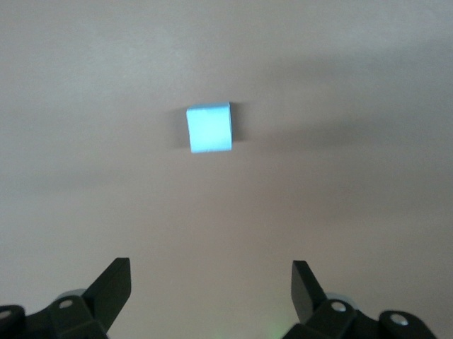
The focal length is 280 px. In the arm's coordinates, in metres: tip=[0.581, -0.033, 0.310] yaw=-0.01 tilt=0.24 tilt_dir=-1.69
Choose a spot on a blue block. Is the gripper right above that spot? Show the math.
Blue block: at (208, 119)
Spot straight below the gripper: (227, 149)
Offset right in the picture ≈ -0.024 m
Offset up in the picture ≈ 0.058 m
Picture right, in the arm's axes = (cos(yaw), sin(yaw)) = (cos(-0.01), sin(-0.01)) = (1.000, -0.010)
Picture up, in the arm's axes = (-sin(yaw), cos(yaw)) = (0.010, 1.000)
Move = offset right × picture right + offset up × picture up = -0.024 × (1.000, -0.010) + 0.058 × (0.010, 1.000) = (-0.023, 0.058) m
Target = tip + move = (0.581, -0.033) + (-0.023, 0.058) = (0.558, 0.025) m
Distance to move = √((-0.023)² + 0.058²) = 0.062 m
Lined up (within 0.02 m)? 0.062 ≥ 0.02, so no
